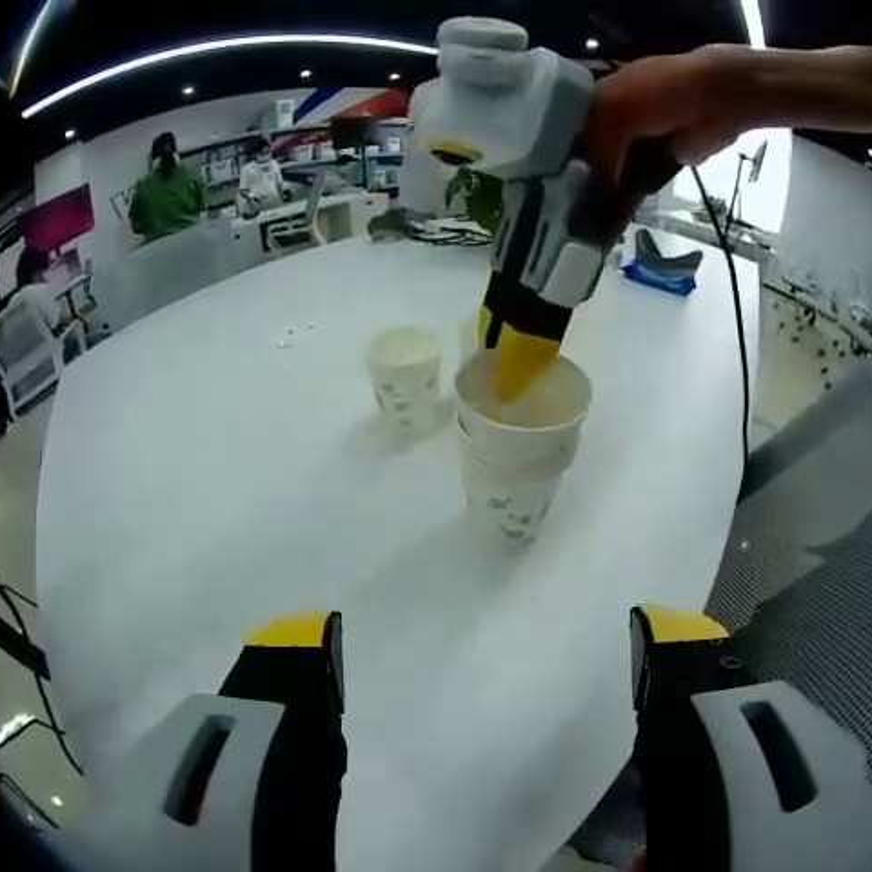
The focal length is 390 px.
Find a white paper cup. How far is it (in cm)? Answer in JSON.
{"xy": [406, 353], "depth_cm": 33.7}
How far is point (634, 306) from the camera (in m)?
0.643
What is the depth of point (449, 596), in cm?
23.4
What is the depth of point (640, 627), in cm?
9.1
